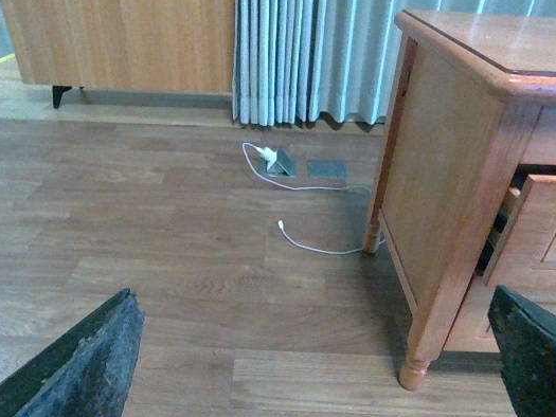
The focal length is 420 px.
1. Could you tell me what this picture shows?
It shows a room with a wood-look floor, a wooden cabinet on the right, white cables lying about, and a pale curtain at the back, with dark gripper fingers at the lower corners.
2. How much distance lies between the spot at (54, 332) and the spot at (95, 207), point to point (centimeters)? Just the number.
43.1
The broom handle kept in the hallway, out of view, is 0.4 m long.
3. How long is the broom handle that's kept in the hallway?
The broom handle is 0.4 m long.
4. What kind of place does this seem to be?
Indoors, in a furnished room
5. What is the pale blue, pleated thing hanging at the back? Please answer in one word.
Curtain
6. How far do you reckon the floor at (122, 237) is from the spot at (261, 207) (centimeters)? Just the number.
36.7
